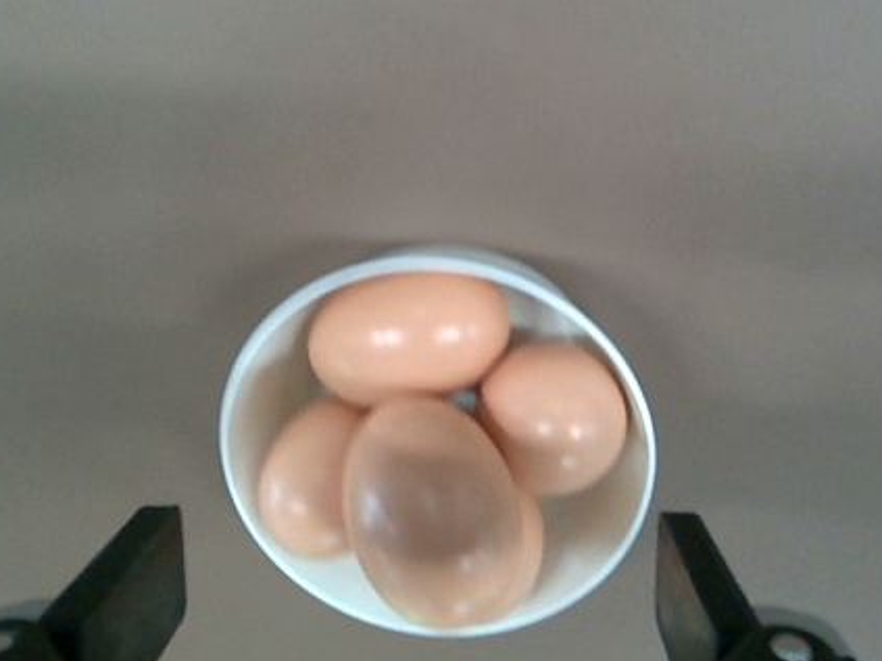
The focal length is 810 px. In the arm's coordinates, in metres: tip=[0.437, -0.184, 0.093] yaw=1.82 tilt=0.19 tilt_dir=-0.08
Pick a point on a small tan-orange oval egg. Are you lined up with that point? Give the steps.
Small tan-orange oval egg: pixel (403, 334)
Spot straight below the gripper: (447, 415)
Offset right in the image ≈ -0.013 m
Offset up in the image ≈ 0.016 m
Image right, in the arm's axes = (cos(yaw), sin(yaw)) = (cos(1.82), sin(1.82)) = (-0.247, 0.969)
Image up, in the arm's axes = (-sin(yaw), cos(yaw)) = (-0.969, -0.247)
Move = offset right × image right + offset up × image up = -0.013 × (-0.247, 0.969) + 0.016 × (-0.969, -0.247) = (-0.012, -0.017) m
Goal = tip + move = (0.437, -0.184) + (-0.012, -0.017) = (0.425, -0.201) m
Distance to move = √((-0.012)² + (-0.017)²) = 0.021 m
Lined up (within 0.02 m)? 0.021 ≥ 0.02, so no
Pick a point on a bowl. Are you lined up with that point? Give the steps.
Bowl: pixel (593, 524)
Spot straight below the gripper: (447, 415)
Offset right in the image ≈ 0.040 m
Offset up in the image ≈ -0.046 m
Image right, in the arm's axes = (cos(yaw), sin(yaw)) = (cos(1.82), sin(1.82)) = (-0.247, 0.969)
Image up, in the arm's axes = (-sin(yaw), cos(yaw)) = (-0.969, -0.247)
Move = offset right × image right + offset up × image up = 0.040 × (-0.247, 0.969) + (-0.046) × (-0.969, -0.247) = (0.035, 0.050) m
Goal = tip + move = (0.437, -0.184) + (0.035, 0.050) = (0.472, -0.134) m
Distance to move = √(0.035² + 0.050²) = 0.061 m
Lined up (within 0.02 m)? 0.061 ≥ 0.02, so no
